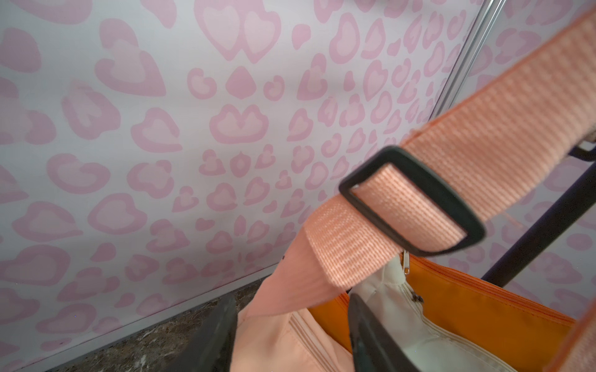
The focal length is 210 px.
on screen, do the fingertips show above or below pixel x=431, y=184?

The fingertips appear below pixel x=431, y=184 in the photo.

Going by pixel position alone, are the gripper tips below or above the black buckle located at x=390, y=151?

The gripper tips appear below the black buckle located at x=390, y=151 in the frame.

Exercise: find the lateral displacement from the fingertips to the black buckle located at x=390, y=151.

Around 30 mm right.

